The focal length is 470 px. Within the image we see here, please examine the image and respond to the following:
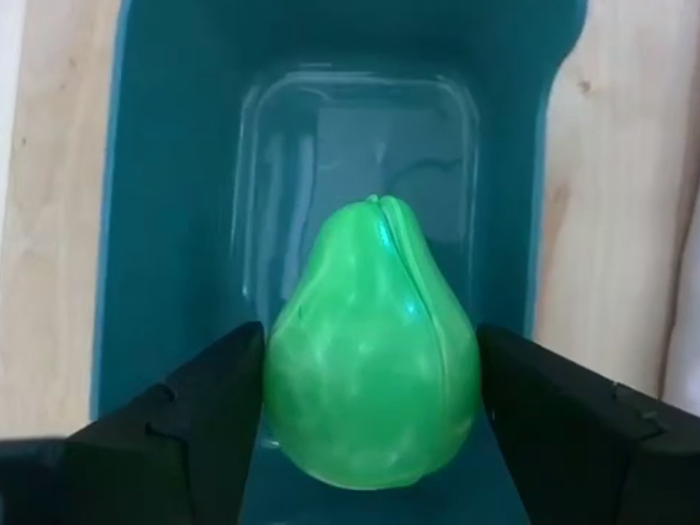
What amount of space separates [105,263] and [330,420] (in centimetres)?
6.0

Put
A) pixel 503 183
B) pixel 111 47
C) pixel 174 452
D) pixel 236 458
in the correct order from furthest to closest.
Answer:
pixel 111 47
pixel 503 183
pixel 236 458
pixel 174 452

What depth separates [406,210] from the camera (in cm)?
10.5

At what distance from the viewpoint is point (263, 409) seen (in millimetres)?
97

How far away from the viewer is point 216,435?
0.070m

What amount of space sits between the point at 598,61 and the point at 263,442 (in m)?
0.166

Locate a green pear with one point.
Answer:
(372,350)

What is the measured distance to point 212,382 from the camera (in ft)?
0.245

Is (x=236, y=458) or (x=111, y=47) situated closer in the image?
(x=236, y=458)

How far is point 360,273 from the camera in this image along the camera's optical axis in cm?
9.7

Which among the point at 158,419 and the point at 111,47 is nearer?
the point at 158,419

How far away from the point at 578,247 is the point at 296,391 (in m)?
0.109

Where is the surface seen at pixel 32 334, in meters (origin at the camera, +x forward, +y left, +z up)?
(0.167, 0.116, -0.026)

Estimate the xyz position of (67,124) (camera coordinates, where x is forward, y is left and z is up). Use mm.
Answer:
(168, 103, 50)

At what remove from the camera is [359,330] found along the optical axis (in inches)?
3.65

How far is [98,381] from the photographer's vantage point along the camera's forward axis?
102mm

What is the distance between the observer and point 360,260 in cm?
9.8

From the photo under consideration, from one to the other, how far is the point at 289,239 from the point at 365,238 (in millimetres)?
63
